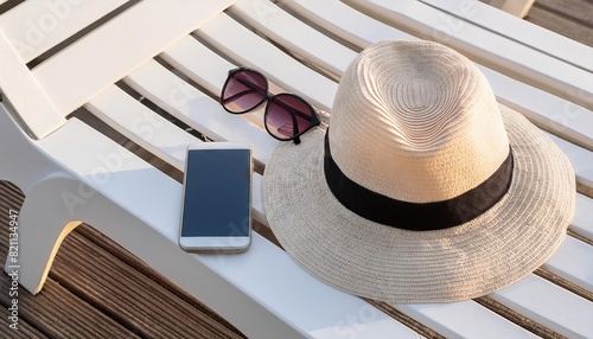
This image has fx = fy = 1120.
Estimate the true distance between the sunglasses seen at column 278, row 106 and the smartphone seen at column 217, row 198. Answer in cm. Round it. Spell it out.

sixteen centimetres

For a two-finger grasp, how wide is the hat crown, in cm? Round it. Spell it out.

eighteen centimetres

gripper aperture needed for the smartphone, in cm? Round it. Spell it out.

eight centimetres

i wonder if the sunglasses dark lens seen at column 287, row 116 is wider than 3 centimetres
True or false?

true

